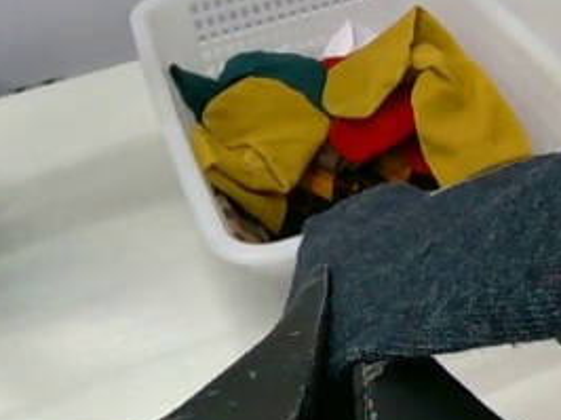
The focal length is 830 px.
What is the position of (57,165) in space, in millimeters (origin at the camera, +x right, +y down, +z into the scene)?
(-187, -38, 721)

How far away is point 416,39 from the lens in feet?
2.03

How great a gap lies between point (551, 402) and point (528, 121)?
0.666 feet

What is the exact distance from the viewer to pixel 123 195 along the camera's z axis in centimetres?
67.8

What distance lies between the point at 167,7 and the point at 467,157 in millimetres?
305

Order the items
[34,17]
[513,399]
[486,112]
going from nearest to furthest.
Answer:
[513,399] < [486,112] < [34,17]

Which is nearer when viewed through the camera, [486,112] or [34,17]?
[486,112]

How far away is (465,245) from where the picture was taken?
9.9 centimetres

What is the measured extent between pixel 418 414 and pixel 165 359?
0.47 metres

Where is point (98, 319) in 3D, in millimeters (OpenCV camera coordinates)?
(-122, 74, 581)

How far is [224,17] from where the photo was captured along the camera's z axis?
71.5cm

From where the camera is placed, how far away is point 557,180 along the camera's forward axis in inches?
3.58

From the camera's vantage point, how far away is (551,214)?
0.288ft

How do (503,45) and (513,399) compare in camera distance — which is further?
(503,45)

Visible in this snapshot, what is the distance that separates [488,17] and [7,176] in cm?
41.9

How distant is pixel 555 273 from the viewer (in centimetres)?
8.3

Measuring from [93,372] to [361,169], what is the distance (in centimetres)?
22.7

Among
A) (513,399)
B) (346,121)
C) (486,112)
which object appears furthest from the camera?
(346,121)

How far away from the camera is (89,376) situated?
21.45 inches

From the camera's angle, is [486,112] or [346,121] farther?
[346,121]

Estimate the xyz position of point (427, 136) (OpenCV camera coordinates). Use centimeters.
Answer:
(9.9, -4.9, 54.5)

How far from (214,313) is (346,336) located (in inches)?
18.31

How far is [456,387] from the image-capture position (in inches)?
3.63
